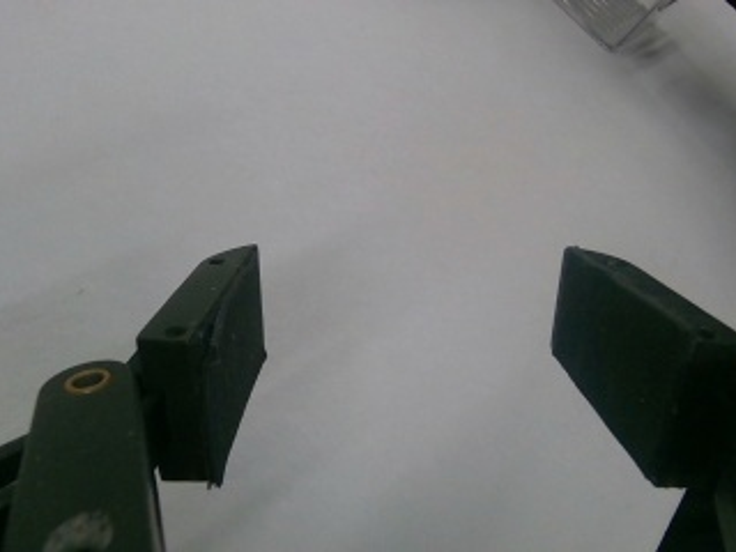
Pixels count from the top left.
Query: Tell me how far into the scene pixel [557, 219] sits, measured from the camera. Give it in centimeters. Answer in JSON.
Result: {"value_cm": 24.2}
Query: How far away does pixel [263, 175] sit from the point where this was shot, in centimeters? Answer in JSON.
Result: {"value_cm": 19.1}
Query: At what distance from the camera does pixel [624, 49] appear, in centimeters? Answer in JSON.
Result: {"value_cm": 34.8}
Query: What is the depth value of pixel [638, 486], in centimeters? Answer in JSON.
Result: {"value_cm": 19.0}
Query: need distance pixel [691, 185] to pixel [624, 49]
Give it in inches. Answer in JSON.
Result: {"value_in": 4.5}
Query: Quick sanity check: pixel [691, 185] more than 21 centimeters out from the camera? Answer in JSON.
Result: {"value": true}
